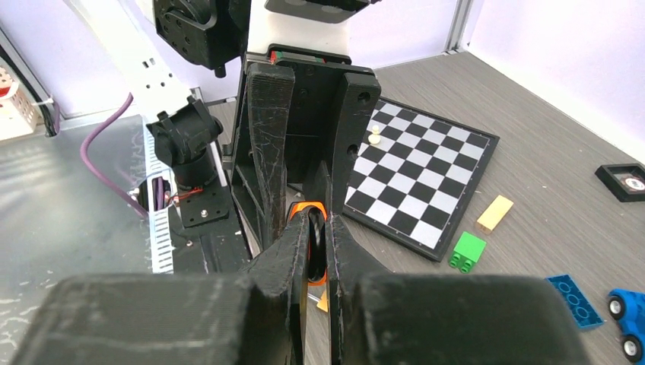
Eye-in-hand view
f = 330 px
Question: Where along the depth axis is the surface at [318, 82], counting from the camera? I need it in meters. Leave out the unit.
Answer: 0.183

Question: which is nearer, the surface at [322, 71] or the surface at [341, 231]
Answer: surface at [341, 231]

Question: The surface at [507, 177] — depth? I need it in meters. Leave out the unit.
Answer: 0.568

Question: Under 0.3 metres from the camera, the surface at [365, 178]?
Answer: no

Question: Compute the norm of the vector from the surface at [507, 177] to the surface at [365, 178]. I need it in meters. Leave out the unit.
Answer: 0.253

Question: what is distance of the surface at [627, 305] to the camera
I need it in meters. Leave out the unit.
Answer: 0.383

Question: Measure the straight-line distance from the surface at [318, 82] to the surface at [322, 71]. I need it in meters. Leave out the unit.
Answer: 0.006

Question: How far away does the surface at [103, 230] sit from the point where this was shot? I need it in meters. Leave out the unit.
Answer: 0.491

